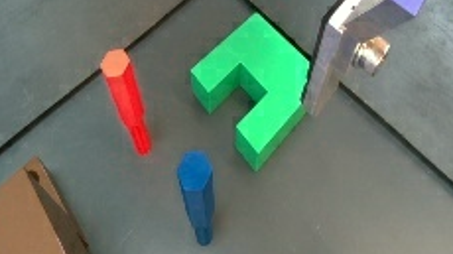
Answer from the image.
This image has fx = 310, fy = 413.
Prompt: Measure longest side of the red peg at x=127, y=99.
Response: 9.9 cm.

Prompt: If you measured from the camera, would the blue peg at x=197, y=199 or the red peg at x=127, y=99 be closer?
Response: The blue peg.

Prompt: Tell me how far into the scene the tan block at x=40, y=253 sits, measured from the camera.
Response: 17.3 cm.

